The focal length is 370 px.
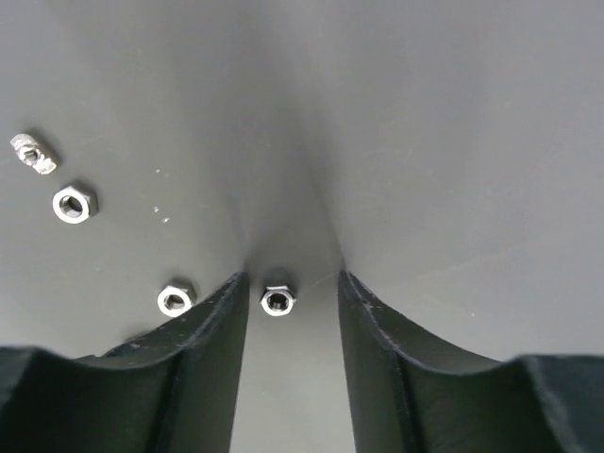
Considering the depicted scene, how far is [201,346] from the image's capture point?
7.7 cm

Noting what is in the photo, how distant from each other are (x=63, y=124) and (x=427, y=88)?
0.127 m

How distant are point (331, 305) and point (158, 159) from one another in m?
0.089

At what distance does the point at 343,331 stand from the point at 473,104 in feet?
0.294

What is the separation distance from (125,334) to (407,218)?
12.9 cm

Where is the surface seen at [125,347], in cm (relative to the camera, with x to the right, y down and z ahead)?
(-3.6, 2.4, 7.5)

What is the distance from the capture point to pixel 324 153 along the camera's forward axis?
0.435 feet

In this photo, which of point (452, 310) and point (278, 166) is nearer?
point (278, 166)

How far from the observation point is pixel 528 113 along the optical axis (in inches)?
5.00

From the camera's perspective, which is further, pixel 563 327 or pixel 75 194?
pixel 563 327

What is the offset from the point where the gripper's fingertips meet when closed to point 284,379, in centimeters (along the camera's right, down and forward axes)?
(-0.4, 4.9, 2.1)

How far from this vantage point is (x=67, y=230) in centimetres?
14.4

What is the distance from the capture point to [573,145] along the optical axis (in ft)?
0.430

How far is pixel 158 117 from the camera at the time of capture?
128mm

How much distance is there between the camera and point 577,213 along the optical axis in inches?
5.52

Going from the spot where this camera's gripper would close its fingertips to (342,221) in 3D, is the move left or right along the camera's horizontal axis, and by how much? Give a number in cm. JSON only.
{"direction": "right", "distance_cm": 1.9}

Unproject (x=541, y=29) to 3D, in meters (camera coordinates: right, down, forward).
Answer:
(0.077, -0.064, 0.118)

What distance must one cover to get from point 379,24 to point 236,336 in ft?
0.356

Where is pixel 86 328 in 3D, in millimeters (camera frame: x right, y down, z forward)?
(-94, 43, 160)

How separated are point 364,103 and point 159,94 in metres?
0.070

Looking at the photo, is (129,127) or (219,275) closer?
(129,127)

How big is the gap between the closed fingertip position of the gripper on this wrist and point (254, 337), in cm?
3.4

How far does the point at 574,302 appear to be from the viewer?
0.154 metres

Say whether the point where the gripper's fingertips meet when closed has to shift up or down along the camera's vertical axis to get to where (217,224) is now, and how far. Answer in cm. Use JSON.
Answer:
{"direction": "up", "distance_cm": 2.2}

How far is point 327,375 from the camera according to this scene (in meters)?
0.169
